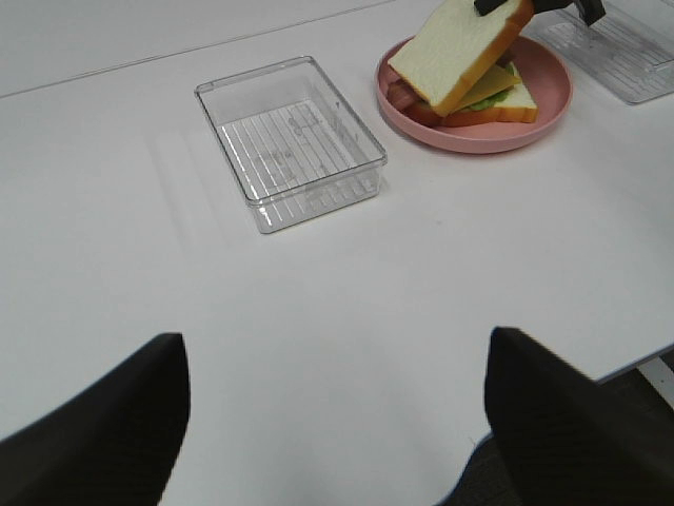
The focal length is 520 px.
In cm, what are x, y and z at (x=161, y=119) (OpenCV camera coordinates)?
(-19.5, -12.4, 58.9)

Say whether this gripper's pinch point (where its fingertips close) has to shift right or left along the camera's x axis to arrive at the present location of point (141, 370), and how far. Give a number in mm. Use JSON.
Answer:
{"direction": "left", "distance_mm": 36}

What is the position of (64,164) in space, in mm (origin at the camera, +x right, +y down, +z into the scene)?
(-280, -67, 544)

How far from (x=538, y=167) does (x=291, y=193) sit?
253 millimetres

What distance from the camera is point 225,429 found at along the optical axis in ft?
1.18

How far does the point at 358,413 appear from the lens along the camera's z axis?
36.4cm

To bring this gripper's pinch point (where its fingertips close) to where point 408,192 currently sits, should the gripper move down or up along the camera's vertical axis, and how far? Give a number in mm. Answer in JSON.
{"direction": "up", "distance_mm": 68}

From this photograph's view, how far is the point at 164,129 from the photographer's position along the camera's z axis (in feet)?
1.89

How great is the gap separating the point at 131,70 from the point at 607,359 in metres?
0.61

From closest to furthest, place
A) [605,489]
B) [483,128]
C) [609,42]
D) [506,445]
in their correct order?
[605,489] < [506,445] < [483,128] < [609,42]

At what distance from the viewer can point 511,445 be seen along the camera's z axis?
10.8 centimetres

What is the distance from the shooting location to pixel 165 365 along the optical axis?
104 mm

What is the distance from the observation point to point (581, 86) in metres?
0.60

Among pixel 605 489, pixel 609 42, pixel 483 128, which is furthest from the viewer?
pixel 609 42

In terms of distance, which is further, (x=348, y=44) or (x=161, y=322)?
(x=348, y=44)

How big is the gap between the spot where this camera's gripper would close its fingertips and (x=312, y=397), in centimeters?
26.7

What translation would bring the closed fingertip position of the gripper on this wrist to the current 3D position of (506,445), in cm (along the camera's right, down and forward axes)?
(3.6, 1.3, -1.1)

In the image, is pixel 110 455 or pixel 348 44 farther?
pixel 348 44

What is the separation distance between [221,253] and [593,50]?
50.1 cm

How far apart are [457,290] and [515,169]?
0.16 meters

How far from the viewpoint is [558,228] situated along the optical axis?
0.47 m

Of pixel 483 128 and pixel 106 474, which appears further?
pixel 483 128

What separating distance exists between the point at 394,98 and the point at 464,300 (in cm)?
25.0

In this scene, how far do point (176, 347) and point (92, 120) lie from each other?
1.833 ft

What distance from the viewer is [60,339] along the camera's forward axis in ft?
1.35

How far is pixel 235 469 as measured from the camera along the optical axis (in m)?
0.34

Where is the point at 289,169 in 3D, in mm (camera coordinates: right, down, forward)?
(-47, -62, 528)
